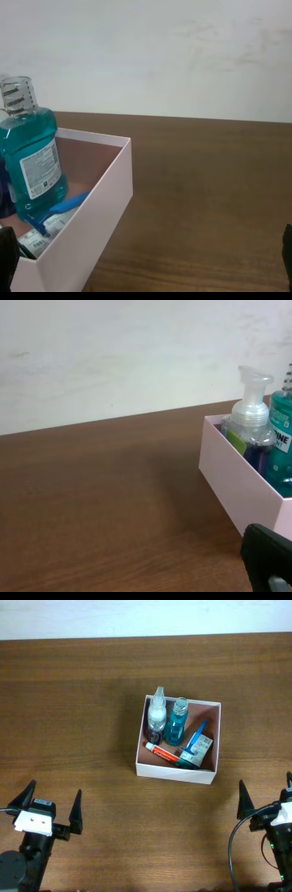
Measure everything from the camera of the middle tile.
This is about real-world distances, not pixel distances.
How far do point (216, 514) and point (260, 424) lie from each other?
0.414ft

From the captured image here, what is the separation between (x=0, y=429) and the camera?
0.560 m

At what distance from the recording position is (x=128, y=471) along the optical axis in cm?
44.0

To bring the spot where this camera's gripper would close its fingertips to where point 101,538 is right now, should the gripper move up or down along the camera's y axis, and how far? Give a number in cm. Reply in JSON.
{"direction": "down", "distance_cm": 7.9}

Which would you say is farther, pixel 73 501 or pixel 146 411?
pixel 146 411

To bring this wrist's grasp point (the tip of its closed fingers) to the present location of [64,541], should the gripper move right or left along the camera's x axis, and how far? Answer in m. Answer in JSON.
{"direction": "left", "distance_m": 0.089}

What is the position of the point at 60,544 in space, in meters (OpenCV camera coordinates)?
(-0.102, 0.118, 0.306)

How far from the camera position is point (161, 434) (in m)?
0.561

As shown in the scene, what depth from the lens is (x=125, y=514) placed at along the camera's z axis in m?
0.351

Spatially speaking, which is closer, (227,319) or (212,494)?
(212,494)

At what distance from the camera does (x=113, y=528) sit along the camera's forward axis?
0.329 m

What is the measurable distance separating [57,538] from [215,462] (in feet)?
0.768

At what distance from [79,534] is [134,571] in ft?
0.278

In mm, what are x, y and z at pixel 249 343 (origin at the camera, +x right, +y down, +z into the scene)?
(254, -255, 678)

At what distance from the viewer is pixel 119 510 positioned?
35.9 centimetres

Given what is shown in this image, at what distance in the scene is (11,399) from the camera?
54.1 centimetres

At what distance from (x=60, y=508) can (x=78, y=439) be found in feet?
0.690

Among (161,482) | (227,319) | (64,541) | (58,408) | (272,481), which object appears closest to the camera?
(64,541)

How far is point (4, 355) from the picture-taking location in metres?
0.501

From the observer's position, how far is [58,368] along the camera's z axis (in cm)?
54.7

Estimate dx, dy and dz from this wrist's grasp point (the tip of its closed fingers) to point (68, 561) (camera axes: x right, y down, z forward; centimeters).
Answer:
(-7.6, 9.6, 19.2)

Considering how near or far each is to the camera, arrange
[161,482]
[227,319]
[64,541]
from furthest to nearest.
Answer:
[227,319] > [161,482] > [64,541]

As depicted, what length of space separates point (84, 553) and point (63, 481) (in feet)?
0.499

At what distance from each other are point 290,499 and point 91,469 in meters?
0.299

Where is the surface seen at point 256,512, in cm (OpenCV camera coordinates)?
(11.3, 6.8, 28.3)

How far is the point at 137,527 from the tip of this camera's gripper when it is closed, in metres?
0.247
